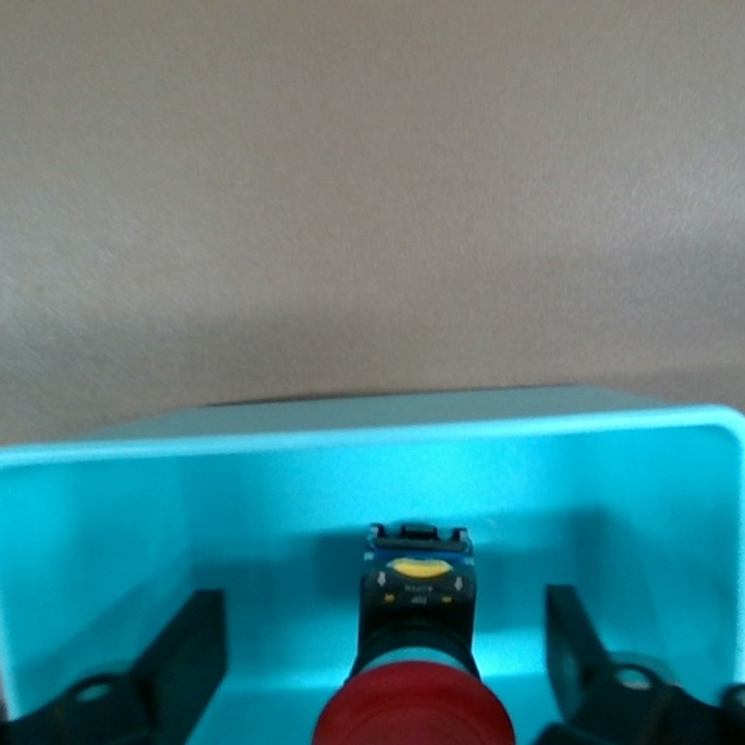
estimated depth of the red round cap located at (x=413, y=719):
9.8 cm.
L/R offset from the fingertips to the red round cap located at (x=413, y=719):
Right by 0.9 cm.
TCP correction for the cyan box located at (x=700, y=497):
Right by 6.8 cm, up by 4.1 cm.
lens-to-cyan box located at (x=700, y=497) distance:
12.4 cm.
